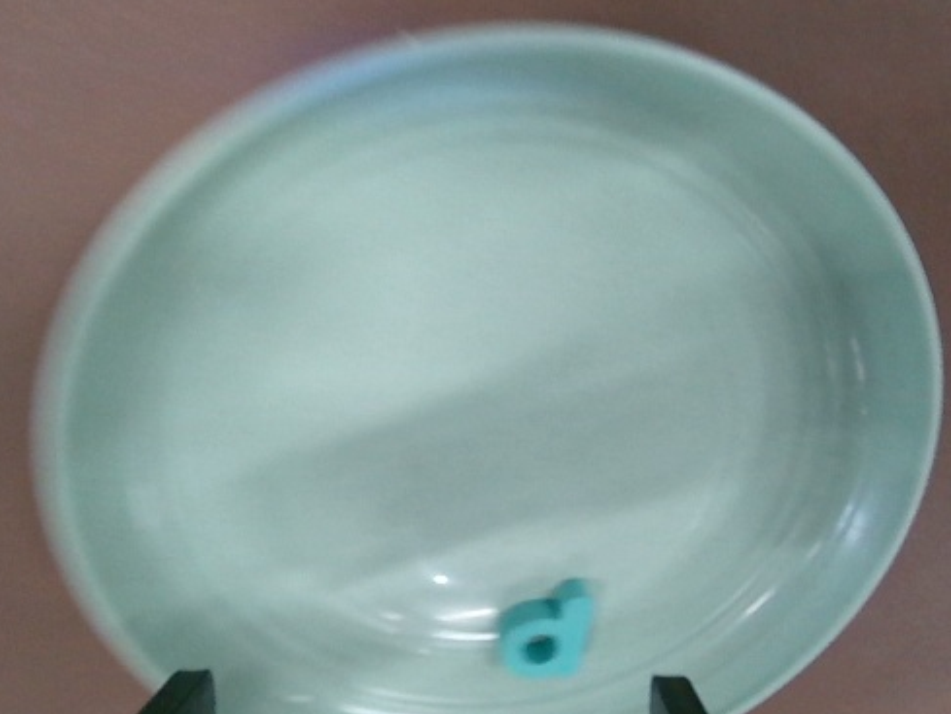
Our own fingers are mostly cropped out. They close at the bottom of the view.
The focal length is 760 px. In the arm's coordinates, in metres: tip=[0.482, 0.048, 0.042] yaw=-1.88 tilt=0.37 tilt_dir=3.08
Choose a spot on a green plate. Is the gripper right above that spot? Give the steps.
Green plate: pixel (98, 339)
Spot straight below the gripper: (430, 566)
Offset right in the picture ≈ -0.062 m
Offset up in the picture ≈ 0.076 m
Picture right, in the arm's axes = (cos(yaw), sin(yaw)) = (cos(-1.88), sin(-1.88)) = (-0.304, -0.953)
Picture up, in the arm's axes = (-sin(yaw), cos(yaw)) = (0.953, -0.304)
Move = offset right × picture right + offset up × picture up = -0.062 × (-0.304, -0.953) + 0.076 × (0.953, -0.304) = (0.091, 0.036) m
Goal = tip + move = (0.482, 0.048) + (0.091, 0.036) = (0.573, 0.084) m
Distance to move = √(0.091² + 0.036²) = 0.098 m
Lined up (within 0.02 m)? 0.098 ≥ 0.02, so no
